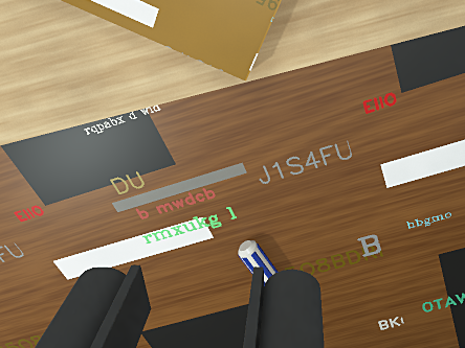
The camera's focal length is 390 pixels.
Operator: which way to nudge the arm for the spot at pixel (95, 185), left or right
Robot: left
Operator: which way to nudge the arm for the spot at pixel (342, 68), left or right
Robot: right
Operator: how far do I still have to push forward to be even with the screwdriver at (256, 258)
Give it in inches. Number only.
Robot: 7.5
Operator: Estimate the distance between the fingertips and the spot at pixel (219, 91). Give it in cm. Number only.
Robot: 21.8
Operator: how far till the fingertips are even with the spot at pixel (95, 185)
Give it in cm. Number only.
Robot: 20.5
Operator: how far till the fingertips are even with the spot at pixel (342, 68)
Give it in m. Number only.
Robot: 0.215
